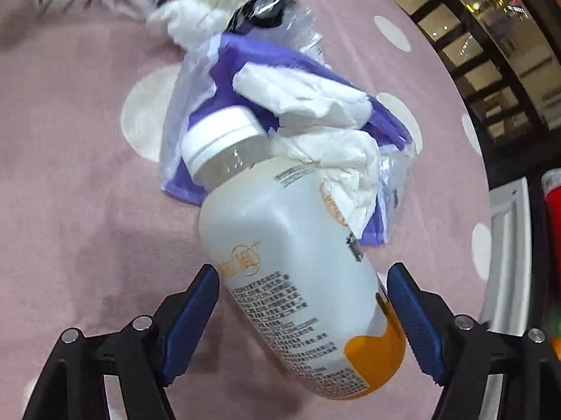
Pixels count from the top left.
Q1. Suppose the right arm holds the white tissue near [302, 99] and the left arm holds the white plastic bottle near [281, 246], each across its width. Which arm has its fingers closer together, right arm or left arm?
(1) left arm
(2) right arm
A1. 2

Q2. Suppose the white plastic bottle near [281, 246] and the white tissue near [302, 99] traded containers that were each made to measure. Which would end up with spare room, the white plastic bottle near [281, 246] or the white tissue near [302, 99]?
(1) the white tissue
(2) the white plastic bottle
A2. 1

Q3. To drag a selection box from the center of the white plastic bottle near [281, 246] to the center of the white tissue near [302, 99] in top-origin pixel coordinates, would the y displacement be positive or negative?
(1) negative
(2) positive
A3. 1

